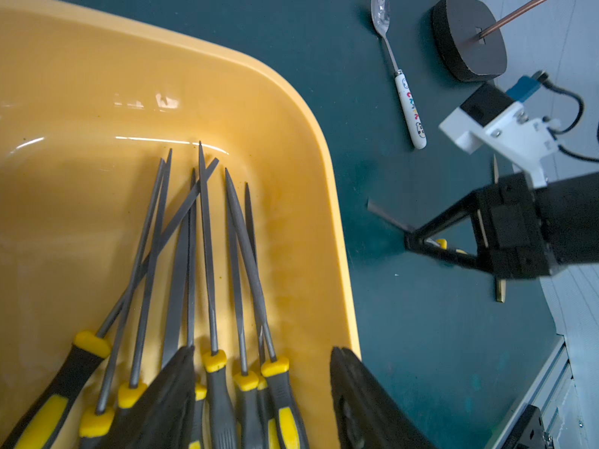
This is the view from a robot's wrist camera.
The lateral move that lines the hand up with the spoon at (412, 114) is 6.4 inches to the right.
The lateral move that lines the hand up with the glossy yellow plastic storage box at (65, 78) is 3.3 inches to the left.
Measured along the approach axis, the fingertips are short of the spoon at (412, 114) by 9.6 inches.
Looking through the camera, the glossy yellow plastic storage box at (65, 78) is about 4.1 inches away.
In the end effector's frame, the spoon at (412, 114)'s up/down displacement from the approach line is 2.4 inches up.
